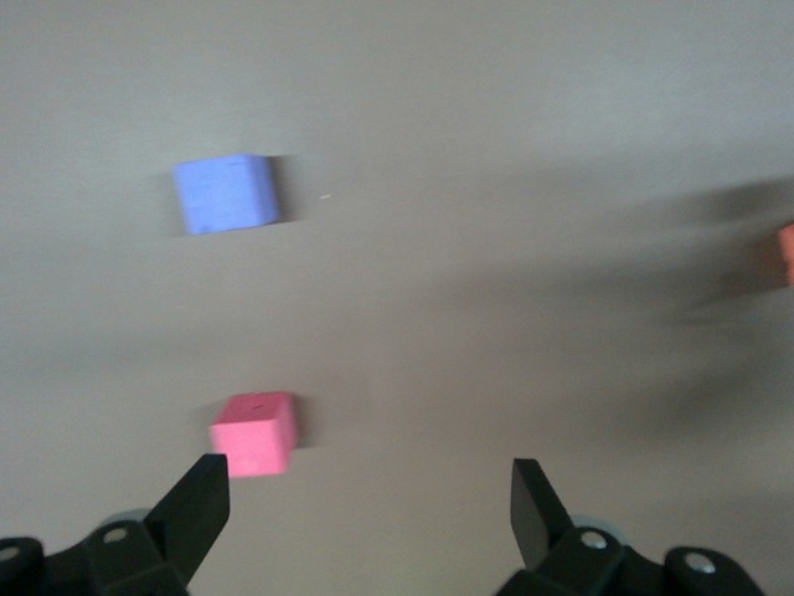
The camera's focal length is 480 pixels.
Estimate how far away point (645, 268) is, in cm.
47.2
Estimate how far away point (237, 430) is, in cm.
44.9
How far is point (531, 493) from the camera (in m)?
0.13
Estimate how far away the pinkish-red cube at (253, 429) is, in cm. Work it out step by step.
Actual size ≈ 8.1 cm
Endpoints: (251, 394), (257, 476)
Apparent size = sqrt((257 - 251)^2 + (476 - 394)^2) = 82 px
Distance from the camera = focal length * actual size / apparent size = 480 * 8.1 / 82 = 47.4 cm
